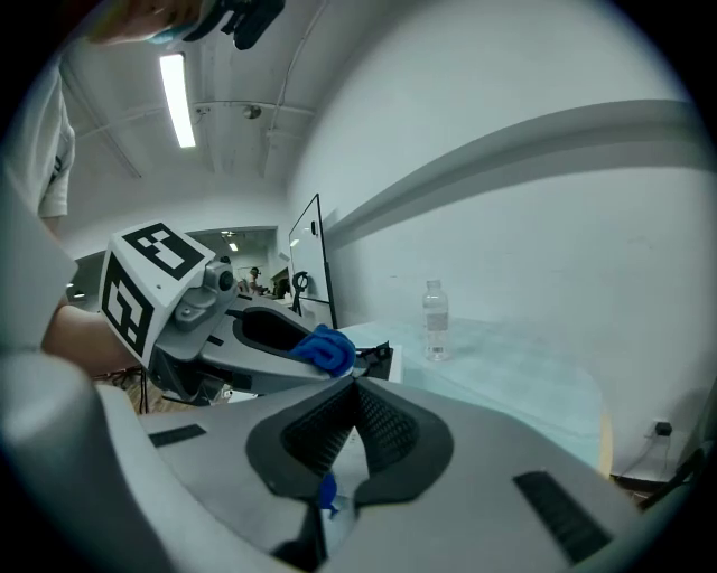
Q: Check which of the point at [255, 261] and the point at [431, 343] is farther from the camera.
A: the point at [255, 261]
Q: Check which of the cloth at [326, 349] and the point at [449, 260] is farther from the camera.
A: the point at [449, 260]
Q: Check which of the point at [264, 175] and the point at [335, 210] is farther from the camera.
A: the point at [264, 175]
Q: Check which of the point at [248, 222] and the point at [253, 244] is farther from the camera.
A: the point at [253, 244]
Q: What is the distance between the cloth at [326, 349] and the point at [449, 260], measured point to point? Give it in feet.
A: 2.8 ft
